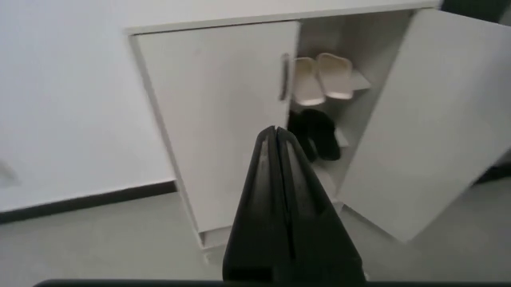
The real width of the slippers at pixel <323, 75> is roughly eight centimetres.
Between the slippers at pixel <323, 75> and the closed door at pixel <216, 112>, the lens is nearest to the closed door.
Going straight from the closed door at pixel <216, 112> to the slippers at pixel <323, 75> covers twenty-seven centimetres.
